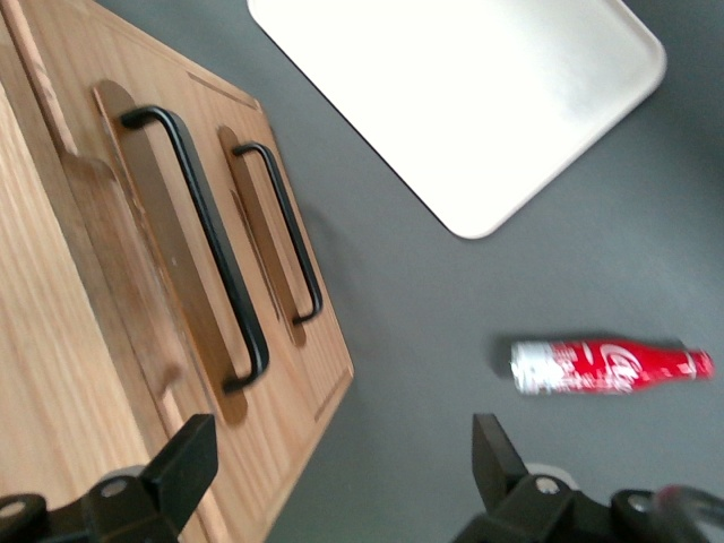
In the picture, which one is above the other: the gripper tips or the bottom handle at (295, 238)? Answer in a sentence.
In the picture, the bottom handle at (295, 238) is above the gripper tips.
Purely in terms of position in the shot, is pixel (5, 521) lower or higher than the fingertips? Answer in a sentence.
Pixel (5, 521) is lower in the shot.
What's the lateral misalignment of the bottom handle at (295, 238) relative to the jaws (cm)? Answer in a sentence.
The lateral move that lines the hand up with the bottom handle at (295, 238) is 5.8cm to the left.
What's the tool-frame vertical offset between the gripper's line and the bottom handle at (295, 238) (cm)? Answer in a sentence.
In the gripper frame, the vertical correction needed to align with the bottom handle at (295, 238) is 5.2cm up.
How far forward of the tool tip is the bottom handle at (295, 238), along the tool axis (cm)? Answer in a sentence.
The remaining forward travel before the fingers are even with the bottom handle at (295, 238) is 26.0cm.
